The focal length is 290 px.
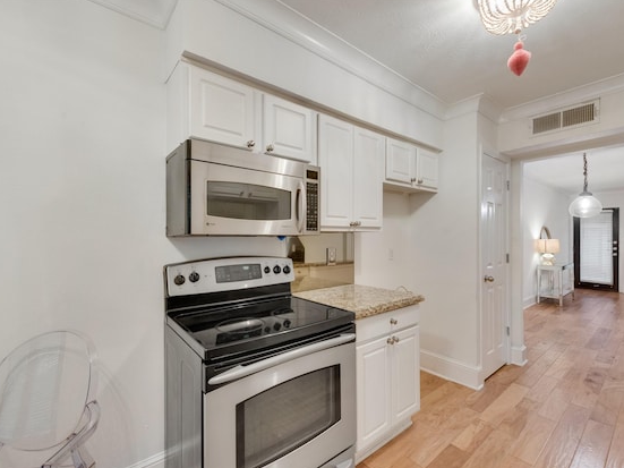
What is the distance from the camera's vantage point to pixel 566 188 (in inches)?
275

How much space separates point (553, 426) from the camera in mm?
2050

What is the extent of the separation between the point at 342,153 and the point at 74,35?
1482 mm

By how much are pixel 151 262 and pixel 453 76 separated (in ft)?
7.97

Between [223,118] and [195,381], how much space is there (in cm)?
117

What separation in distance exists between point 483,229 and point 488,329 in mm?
944

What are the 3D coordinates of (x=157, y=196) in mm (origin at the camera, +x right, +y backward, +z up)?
(-821, -1564, 199)

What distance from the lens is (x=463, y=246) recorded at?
104 inches

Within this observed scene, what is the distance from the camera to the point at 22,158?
1.24 meters

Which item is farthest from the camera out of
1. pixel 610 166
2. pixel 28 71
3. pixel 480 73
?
pixel 610 166

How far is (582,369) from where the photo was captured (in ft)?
9.58

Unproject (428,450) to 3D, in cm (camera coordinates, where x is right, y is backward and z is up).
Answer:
(73, -183, -135)

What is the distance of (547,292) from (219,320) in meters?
6.95

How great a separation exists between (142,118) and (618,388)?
4.19 m

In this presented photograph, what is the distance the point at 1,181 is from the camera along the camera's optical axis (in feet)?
3.94

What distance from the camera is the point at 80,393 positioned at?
1329 mm

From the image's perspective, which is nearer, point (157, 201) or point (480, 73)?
point (157, 201)

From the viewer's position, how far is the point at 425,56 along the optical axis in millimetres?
1974

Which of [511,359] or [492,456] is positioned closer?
[492,456]

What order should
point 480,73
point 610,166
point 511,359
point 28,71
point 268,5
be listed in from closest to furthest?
point 28,71
point 268,5
point 480,73
point 511,359
point 610,166

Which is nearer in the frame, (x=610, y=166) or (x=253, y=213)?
(x=253, y=213)

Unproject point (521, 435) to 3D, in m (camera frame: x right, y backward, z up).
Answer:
(1.40, -1.96, -1.35)

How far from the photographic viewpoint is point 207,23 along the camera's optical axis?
1362 millimetres
